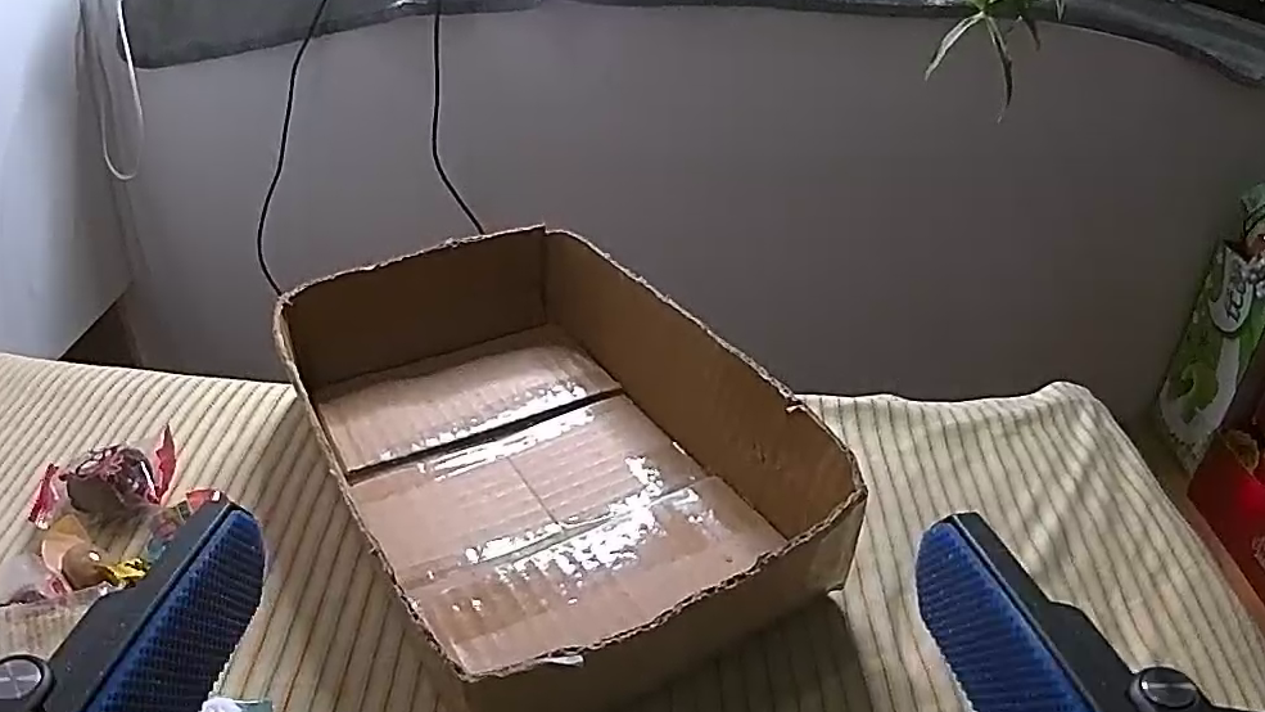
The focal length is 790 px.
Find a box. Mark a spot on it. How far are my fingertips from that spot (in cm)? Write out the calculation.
Where the fingertips would meet: at (592, 506), depth: about 12.9 cm
Box: at (582, 495), depth: about 34.6 cm
Ahead = object depth - fingertip depth = 34.6 - 12.9 = 21.7 cm
Right of the fingertips: about -0.3 cm
Down from the fingertips: about 5.6 cm
Distance = sqrt(ahead^2 + right^2 + down^2) = sqrt(21.7^2 + (-0.3)^2 + 5.6^2) = 22.4 cm
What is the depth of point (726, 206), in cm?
68.1
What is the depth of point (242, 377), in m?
0.791
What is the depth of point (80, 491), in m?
0.301
